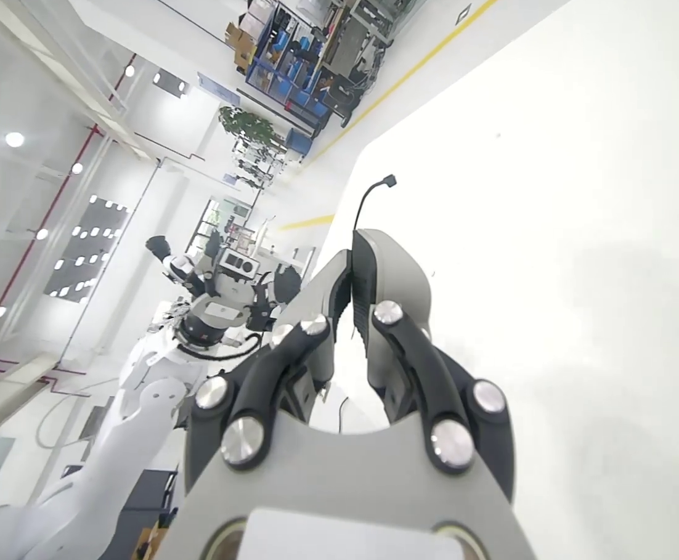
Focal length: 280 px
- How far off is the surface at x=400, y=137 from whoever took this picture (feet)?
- 1.9 feet
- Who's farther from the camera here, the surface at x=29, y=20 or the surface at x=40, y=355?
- the surface at x=40, y=355
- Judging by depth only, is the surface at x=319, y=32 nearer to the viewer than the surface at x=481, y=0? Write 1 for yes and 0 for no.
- 0
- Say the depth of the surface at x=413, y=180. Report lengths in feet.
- 1.6 feet
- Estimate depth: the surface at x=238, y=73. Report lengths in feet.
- 12.9 feet
